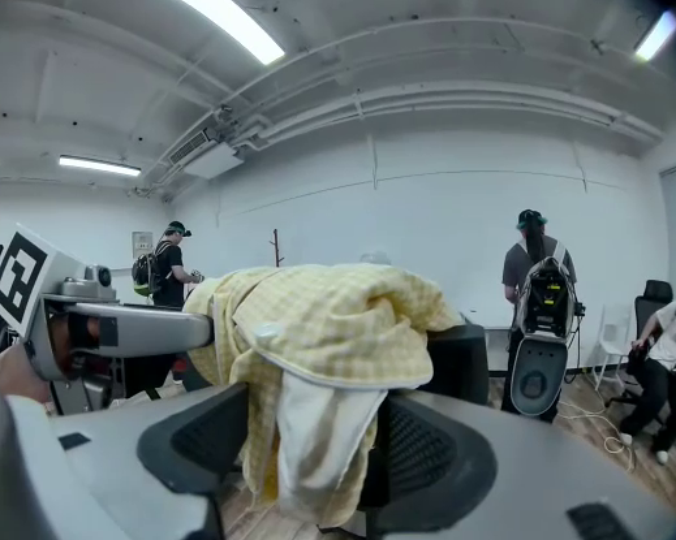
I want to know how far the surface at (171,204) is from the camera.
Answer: The distance from the camera to the surface at (171,204) is 3368 mm.
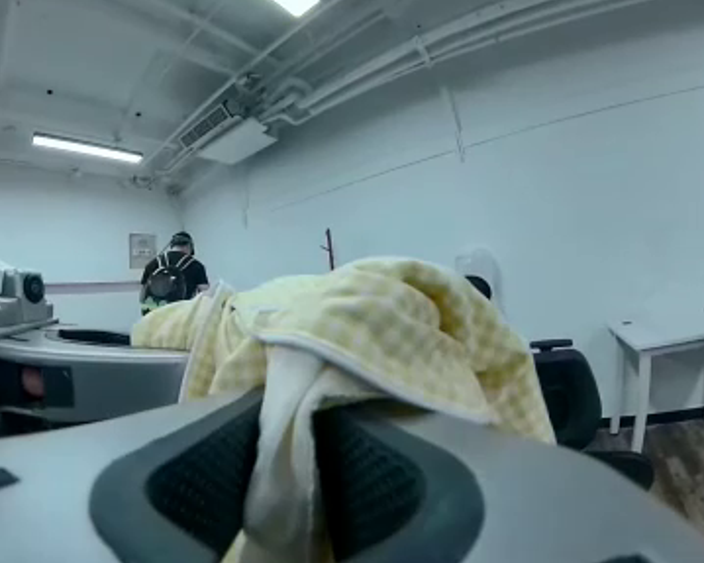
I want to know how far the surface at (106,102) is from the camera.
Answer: The distance from the camera to the surface at (106,102) is 2151 mm.
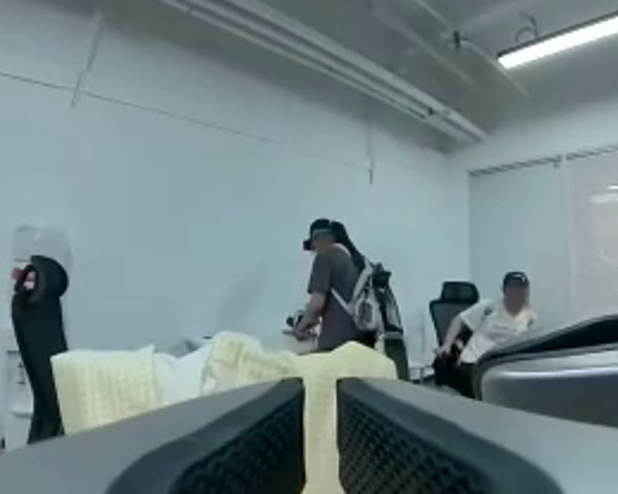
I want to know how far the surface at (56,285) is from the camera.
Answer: The distance from the camera to the surface at (56,285) is 1251 mm.
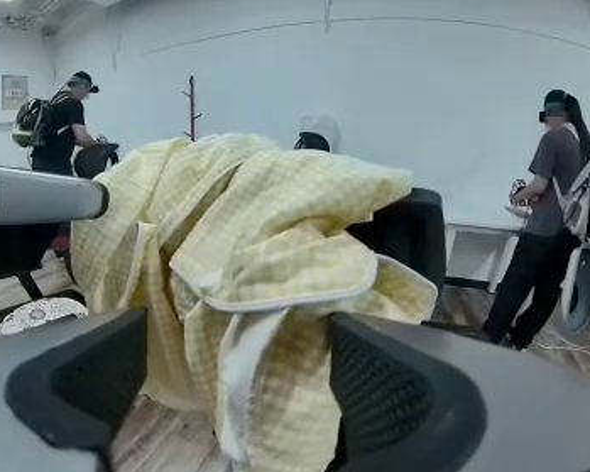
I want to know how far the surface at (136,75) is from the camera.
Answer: The distance from the camera to the surface at (136,75) is 2138 mm.
